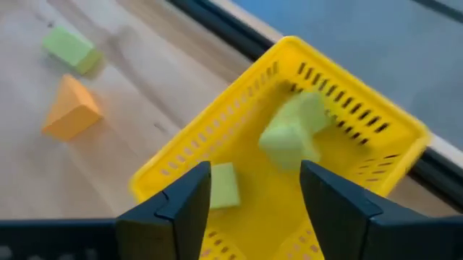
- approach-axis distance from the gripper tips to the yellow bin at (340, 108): 8 centimetres
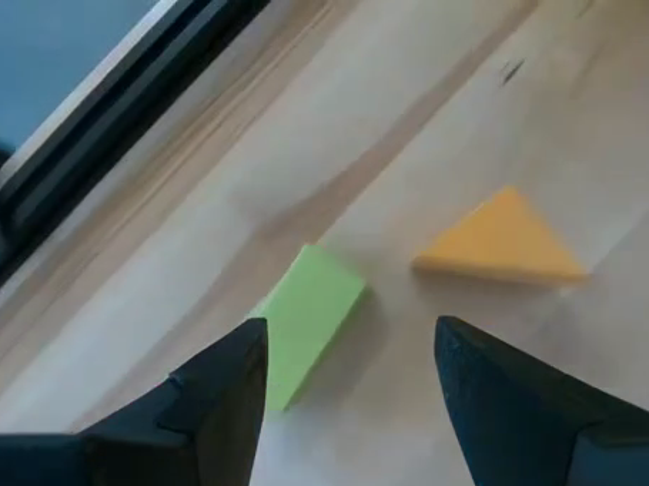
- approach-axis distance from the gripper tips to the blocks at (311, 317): 7 centimetres
